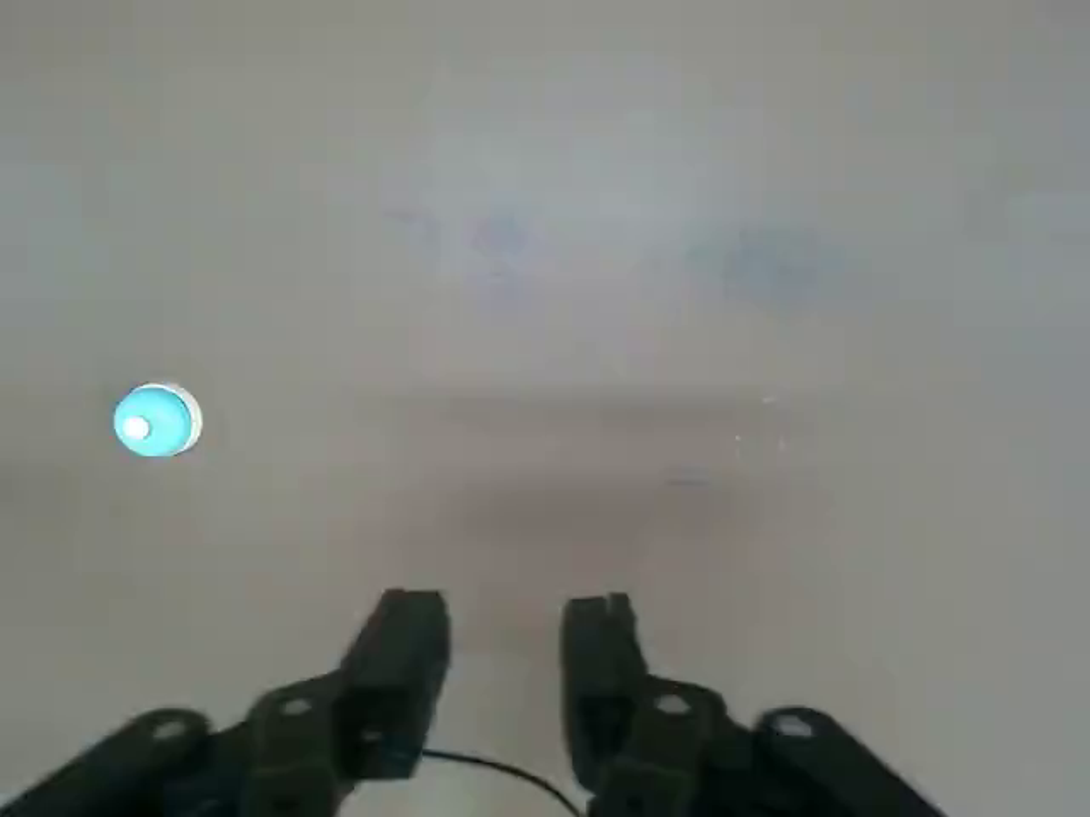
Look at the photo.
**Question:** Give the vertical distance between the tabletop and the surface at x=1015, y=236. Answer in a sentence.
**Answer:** It's 0.0cm up.

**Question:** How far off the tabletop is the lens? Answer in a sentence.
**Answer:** The camera is at 55.0cm.

